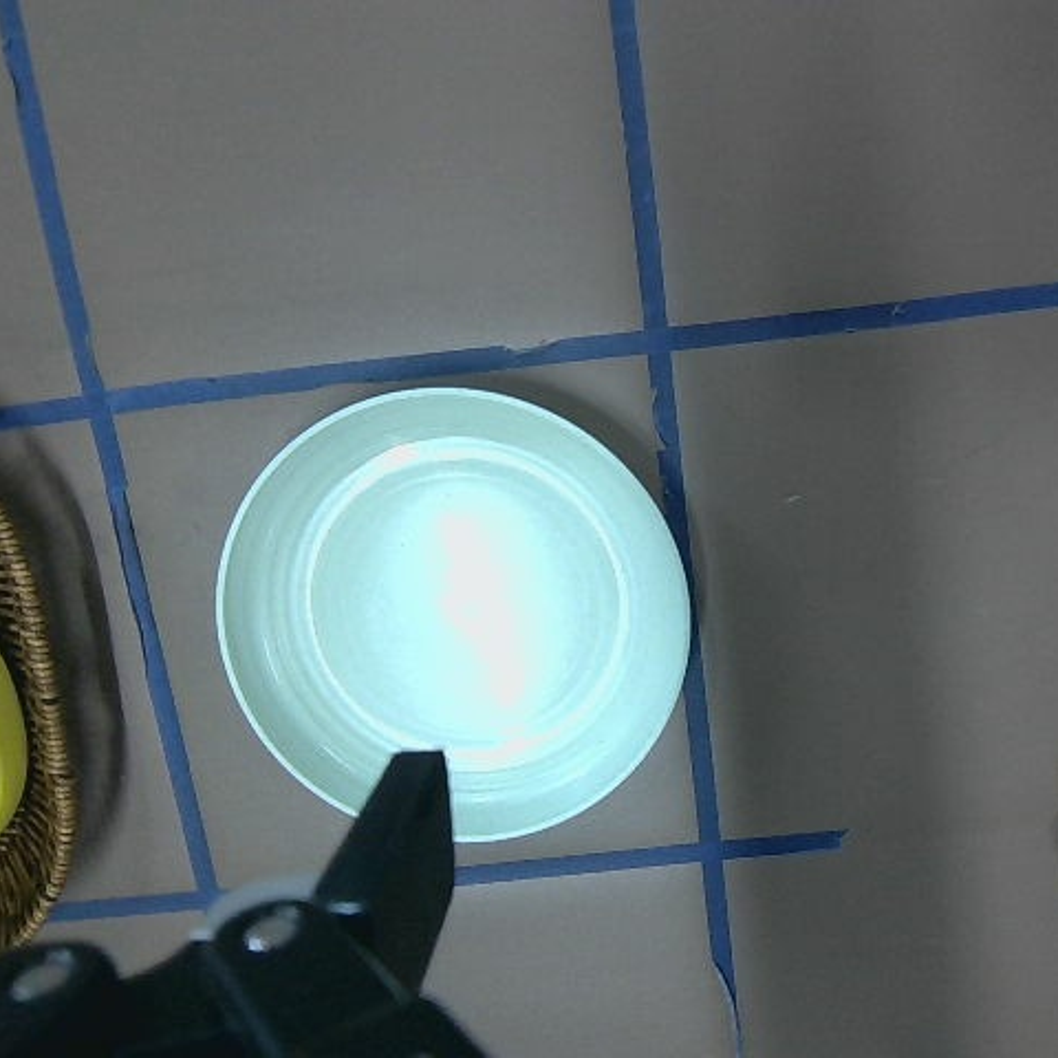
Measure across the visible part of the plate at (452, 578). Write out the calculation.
Real size ≈ 19.8 cm
Edges: (222, 553), (684, 668)
Size in pixels = √((684 - 222)² + (668 - 553)²) = 476 px
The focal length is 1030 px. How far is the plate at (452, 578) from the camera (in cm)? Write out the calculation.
Depth = focal length × real size / size in pixels = 1030 × 19.8 / 476 = 42.8 cm
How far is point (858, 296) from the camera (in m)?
0.425
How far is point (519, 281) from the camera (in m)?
0.424
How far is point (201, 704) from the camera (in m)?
0.465
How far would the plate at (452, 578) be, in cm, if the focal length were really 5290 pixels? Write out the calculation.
Depth = focal length × real size / size in pixels = 5290 × 19.8 / 476 = 220.0 cm
